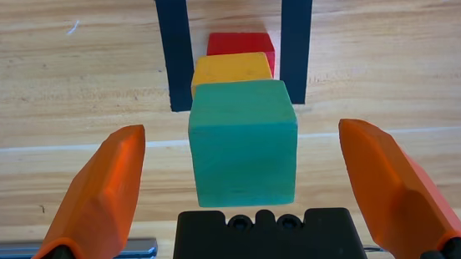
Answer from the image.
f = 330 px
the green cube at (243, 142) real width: 1.5 in
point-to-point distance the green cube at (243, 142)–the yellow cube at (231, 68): 2.4 in
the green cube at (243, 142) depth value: 4.7 in
